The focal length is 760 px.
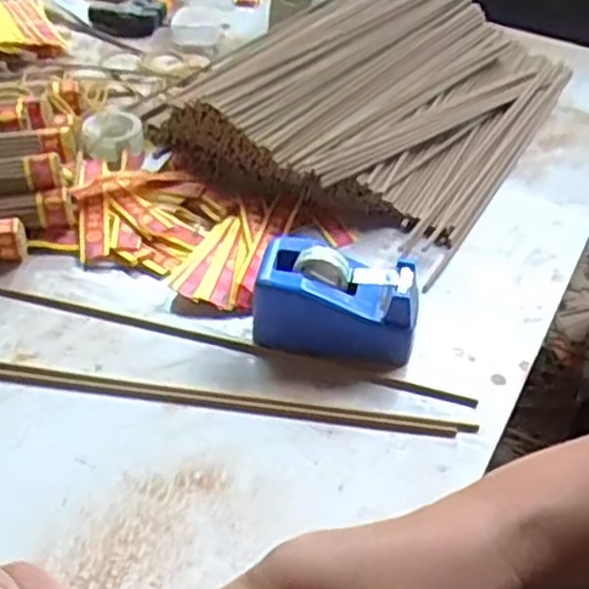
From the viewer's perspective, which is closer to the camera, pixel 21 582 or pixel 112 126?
pixel 21 582

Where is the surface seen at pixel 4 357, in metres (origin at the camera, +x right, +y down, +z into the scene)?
(-0.176, 0.040, 0.474)

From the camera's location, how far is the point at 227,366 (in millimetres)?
470

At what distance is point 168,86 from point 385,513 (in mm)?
466

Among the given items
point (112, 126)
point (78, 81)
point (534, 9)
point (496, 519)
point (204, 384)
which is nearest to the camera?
point (496, 519)

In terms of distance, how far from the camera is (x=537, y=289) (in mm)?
530

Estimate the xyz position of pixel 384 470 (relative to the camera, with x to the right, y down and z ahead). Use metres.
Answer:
(0.050, 0.098, 0.416)

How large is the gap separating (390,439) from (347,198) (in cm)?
21.7

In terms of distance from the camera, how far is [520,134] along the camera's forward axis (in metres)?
0.66

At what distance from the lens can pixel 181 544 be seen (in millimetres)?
380

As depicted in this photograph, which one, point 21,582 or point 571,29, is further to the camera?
point 571,29

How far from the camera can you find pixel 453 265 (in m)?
0.55

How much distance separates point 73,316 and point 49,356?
3.8cm

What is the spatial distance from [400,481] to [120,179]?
1.053 feet

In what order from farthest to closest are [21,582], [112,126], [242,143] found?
[112,126]
[242,143]
[21,582]

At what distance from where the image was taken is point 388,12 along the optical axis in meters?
0.70

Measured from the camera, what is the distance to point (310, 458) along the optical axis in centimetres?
42.2

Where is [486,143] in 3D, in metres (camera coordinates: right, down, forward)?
(0.159, -0.122, 0.639)

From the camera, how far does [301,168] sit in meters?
0.55

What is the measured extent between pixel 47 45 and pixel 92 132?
17.2 cm

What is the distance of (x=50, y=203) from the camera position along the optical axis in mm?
547

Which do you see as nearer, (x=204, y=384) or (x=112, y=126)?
(x=204, y=384)

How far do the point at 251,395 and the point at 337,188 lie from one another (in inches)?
7.49
